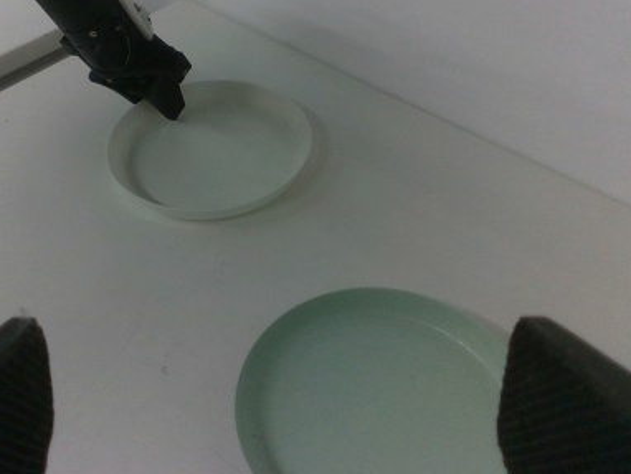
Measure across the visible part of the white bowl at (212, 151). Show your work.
Real size ≈ 18.7 cm
Edges: (108, 150), (316, 150)
Size in pixels = 316 - 108 = 208 px
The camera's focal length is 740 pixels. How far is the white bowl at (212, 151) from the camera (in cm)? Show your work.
Distance from the camera = focal length · real size / size in pixels = 740 · 18.7 / 208 = 66.5 cm
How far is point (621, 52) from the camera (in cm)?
54.2
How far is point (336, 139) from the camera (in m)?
0.69
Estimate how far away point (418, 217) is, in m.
0.61
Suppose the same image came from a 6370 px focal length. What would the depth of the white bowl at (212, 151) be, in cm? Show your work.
Distance from the camera = focal length · real size / size in pixels = 6370 · 18.7 / 208 = 572.7 cm
